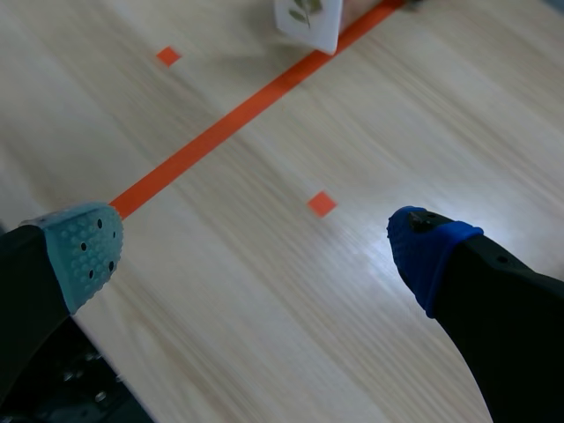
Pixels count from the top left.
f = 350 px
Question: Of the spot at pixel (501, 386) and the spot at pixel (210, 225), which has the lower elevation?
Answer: the spot at pixel (210, 225)

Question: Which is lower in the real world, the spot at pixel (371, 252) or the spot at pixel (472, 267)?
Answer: the spot at pixel (371, 252)

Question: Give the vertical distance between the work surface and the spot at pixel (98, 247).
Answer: roughly 19.0 centimeters

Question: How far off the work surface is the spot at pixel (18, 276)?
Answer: roughly 21.2 centimeters

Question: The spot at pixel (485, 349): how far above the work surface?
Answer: roughly 21.2 centimeters

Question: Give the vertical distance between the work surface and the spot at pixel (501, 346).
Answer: roughly 21.7 centimeters

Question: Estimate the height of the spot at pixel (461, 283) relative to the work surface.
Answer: roughly 20.9 centimeters

